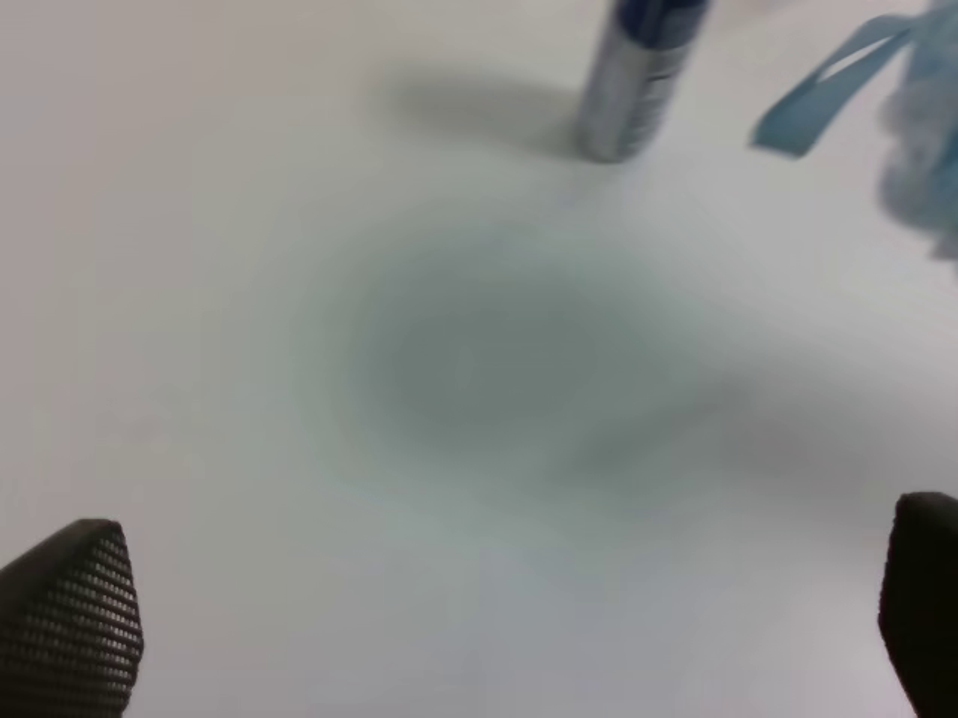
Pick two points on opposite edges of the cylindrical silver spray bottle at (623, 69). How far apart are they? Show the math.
Actual span: about 4.5 cm
Edge pixels: (596, 58), (672, 89)
Apparent span = sqrt((672 - 596)^2 + (89 - 58)^2) = 82 px
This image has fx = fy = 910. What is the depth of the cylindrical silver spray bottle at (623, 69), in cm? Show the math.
Distance = focal length * actual span / apparent span = 910 * 4.5 / 82 = 49.9 cm
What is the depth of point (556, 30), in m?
0.58
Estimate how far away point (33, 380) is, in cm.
46.3
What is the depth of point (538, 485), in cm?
47.4
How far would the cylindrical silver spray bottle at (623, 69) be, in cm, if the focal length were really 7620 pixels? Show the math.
Distance = focal length * actual span / apparent span = 7620 * 4.5 / 82 = 418.2 cm
